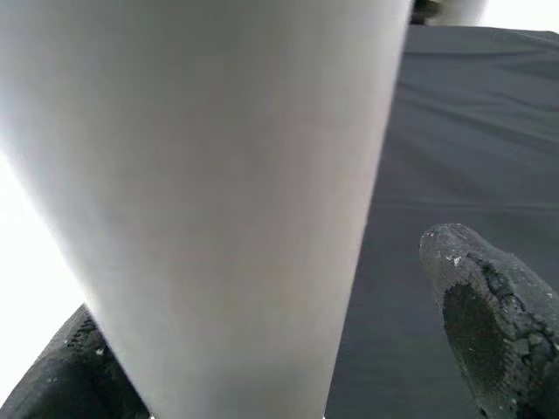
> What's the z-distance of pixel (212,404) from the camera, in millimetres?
65
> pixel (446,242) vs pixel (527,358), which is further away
pixel (446,242)
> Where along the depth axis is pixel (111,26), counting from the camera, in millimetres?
39
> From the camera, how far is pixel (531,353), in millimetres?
58
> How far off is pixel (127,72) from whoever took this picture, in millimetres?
41
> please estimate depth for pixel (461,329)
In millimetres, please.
73
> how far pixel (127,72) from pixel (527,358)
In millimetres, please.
74
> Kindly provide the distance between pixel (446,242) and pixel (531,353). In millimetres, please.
30
